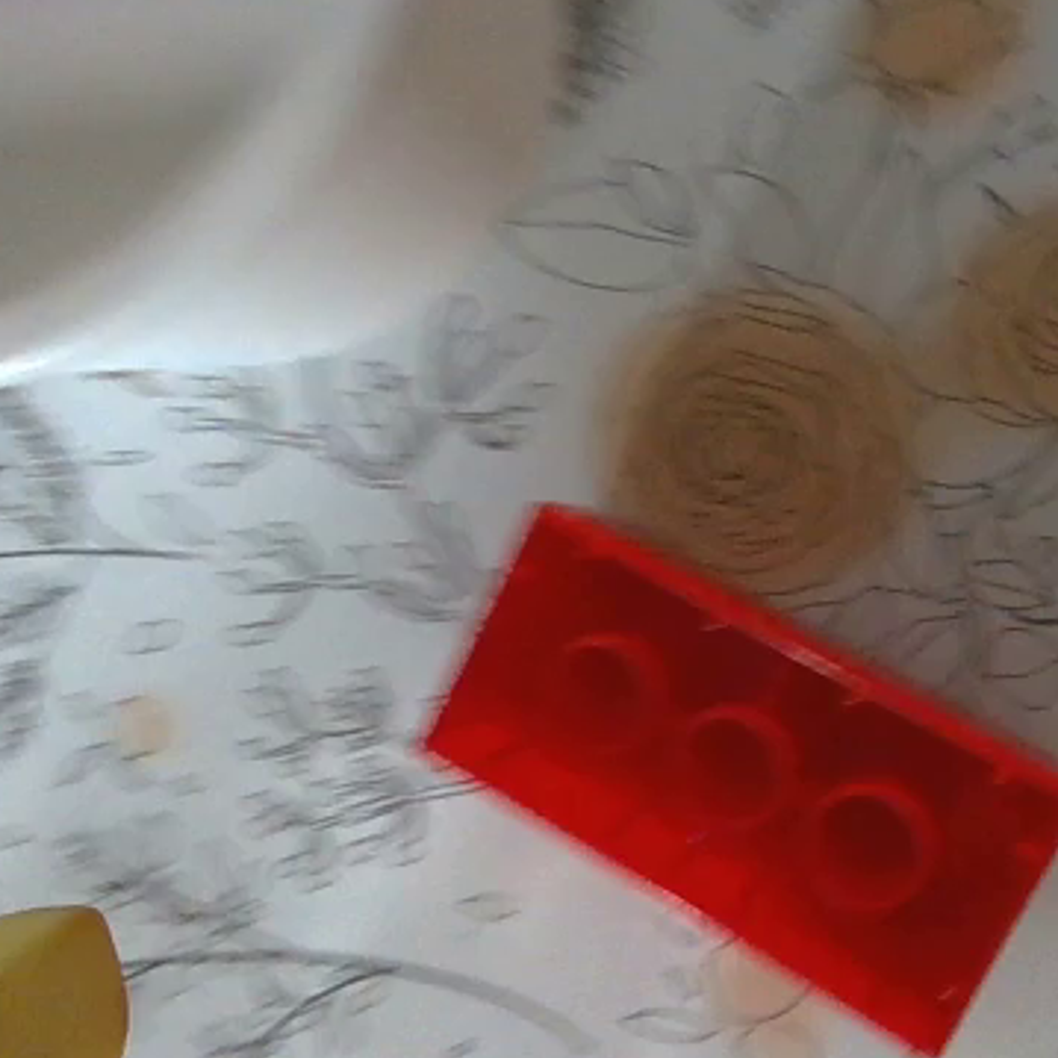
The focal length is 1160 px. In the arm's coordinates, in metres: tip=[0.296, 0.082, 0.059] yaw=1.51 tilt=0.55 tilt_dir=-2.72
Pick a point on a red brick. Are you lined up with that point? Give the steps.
Red brick: at (755, 776)
Where the gripper would land: (690, 871)
Error right in the picture ≈ 0.007 m
Error up in the picture ≈ 0.010 m
Picture right, in the arm's axes = (cos(yaw), sin(yaw)) = (cos(1.51), sin(1.51)) = (0.061, 0.998)
Picture up, in the arm's axes = (-sin(yaw), cos(yaw)) = (-0.998, 0.061)
Move = error right * picture right + error up * picture up = 0.007 * (0.061, 0.998) + 0.010 * (-0.998, 0.061) = (-0.010, 0.008) m
New position = tip + move = (0.296, 0.082) + (-0.010, 0.008) = (0.286, 0.090) m
Length of the move = sqrt((-0.010)^2 + 0.008^2) = 0.013 m
Lined up (within 0.02 m)? 0.013 < 0.02, so yes
